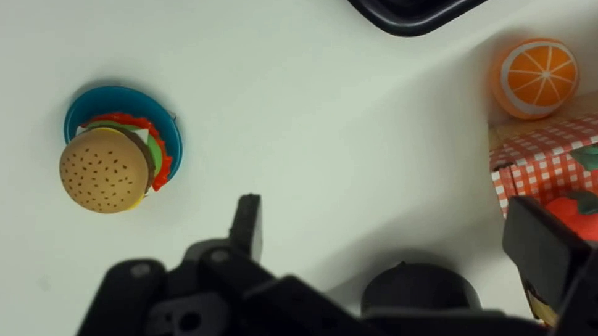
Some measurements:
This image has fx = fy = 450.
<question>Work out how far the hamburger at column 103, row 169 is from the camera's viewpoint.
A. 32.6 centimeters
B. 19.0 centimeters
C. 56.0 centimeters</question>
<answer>A. 32.6 centimeters</answer>
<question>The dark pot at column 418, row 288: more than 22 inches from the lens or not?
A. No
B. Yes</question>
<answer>A. No</answer>
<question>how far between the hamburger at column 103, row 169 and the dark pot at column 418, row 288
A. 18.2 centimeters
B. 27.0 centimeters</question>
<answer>B. 27.0 centimeters</answer>
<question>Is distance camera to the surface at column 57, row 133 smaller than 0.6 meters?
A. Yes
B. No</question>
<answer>A. Yes</answer>
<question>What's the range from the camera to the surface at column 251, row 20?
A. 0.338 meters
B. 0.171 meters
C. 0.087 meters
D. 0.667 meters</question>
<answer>A. 0.338 meters</answer>
